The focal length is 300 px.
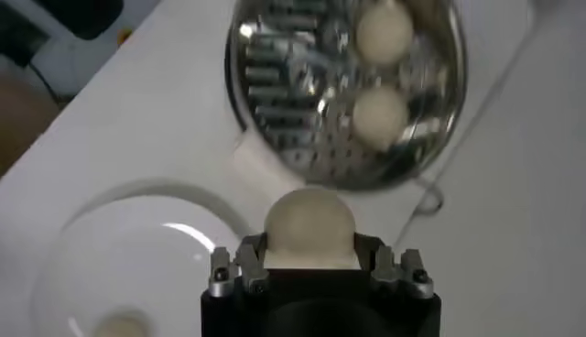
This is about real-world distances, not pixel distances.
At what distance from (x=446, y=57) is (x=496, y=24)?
0.43 metres

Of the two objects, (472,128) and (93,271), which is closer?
(93,271)

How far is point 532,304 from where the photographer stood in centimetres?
51.2

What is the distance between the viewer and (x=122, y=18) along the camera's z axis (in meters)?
0.91

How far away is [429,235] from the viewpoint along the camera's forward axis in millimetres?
585

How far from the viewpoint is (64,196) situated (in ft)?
1.43

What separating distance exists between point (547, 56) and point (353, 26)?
0.54 metres

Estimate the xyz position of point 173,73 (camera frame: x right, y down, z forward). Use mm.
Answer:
(-194, -152, 471)

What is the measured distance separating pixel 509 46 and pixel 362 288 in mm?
781

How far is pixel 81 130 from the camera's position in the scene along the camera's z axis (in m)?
0.44

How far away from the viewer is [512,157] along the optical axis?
1.835 ft

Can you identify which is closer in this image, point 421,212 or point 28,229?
point 28,229

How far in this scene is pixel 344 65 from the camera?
405 mm

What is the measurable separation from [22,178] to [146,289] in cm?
24.0

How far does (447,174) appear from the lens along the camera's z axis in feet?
2.11

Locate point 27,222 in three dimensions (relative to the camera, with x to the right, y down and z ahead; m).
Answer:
(-0.383, 0.074, 0.424)

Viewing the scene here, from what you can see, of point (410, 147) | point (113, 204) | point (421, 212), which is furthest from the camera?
point (421, 212)

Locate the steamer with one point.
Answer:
[275, 92]
